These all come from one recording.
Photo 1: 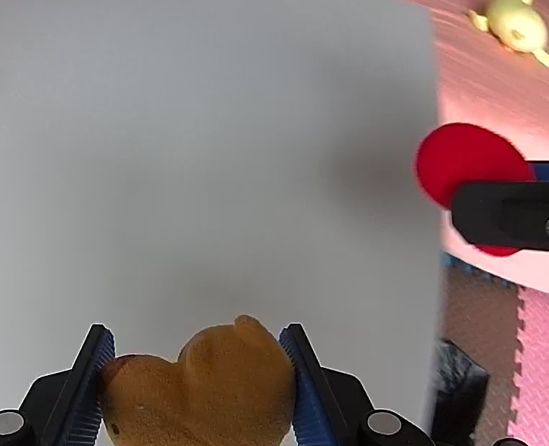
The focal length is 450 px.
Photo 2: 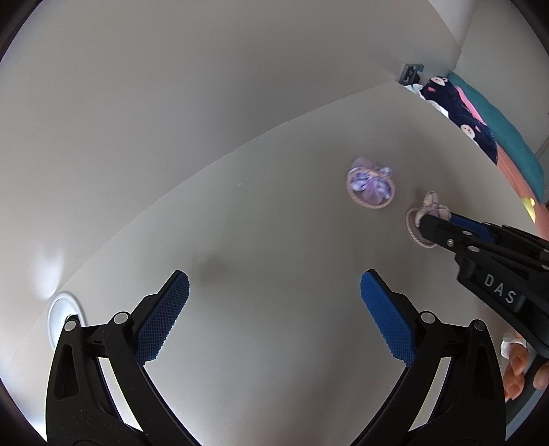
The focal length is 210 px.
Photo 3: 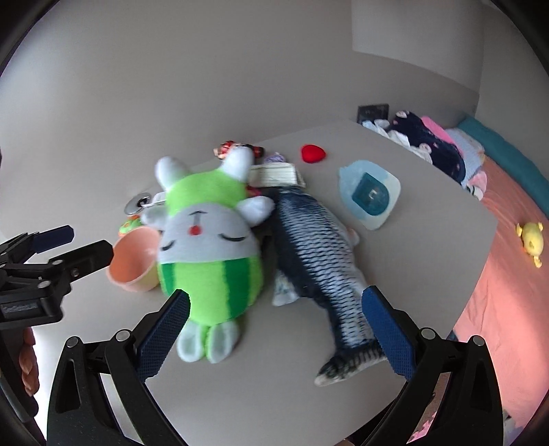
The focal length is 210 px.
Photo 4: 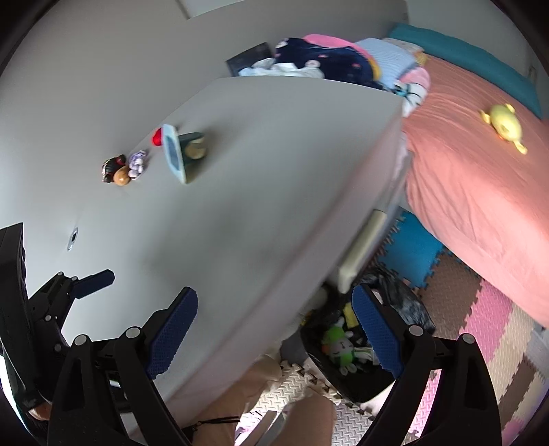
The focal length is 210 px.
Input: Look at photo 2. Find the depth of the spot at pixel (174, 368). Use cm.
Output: 8.8
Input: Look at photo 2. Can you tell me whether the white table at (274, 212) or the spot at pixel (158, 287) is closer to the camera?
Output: spot at pixel (158, 287)
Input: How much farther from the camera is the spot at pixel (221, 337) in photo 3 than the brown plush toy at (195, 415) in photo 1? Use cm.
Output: 8.6
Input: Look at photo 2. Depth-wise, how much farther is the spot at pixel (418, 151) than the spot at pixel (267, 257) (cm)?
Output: 6.6
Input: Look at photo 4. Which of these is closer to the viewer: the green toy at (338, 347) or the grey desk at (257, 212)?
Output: grey desk
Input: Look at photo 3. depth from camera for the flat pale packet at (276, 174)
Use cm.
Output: 28.1
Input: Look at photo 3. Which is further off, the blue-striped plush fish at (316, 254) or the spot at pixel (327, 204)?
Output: spot at pixel (327, 204)
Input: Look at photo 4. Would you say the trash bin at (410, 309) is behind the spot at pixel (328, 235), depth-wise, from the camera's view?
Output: yes
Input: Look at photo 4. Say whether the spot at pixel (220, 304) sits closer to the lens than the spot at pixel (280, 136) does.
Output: yes
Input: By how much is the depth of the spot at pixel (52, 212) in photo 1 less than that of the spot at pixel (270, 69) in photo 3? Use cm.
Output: 12.2
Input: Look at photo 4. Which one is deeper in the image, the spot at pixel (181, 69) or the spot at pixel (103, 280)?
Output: spot at pixel (181, 69)
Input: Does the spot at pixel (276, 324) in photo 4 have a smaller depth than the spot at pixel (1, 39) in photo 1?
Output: yes
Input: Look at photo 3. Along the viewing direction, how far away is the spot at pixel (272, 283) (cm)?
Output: 22.8
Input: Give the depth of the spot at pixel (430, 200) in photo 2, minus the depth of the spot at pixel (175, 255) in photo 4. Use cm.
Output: -6.9
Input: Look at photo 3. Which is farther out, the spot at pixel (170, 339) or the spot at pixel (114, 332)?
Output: spot at pixel (114, 332)
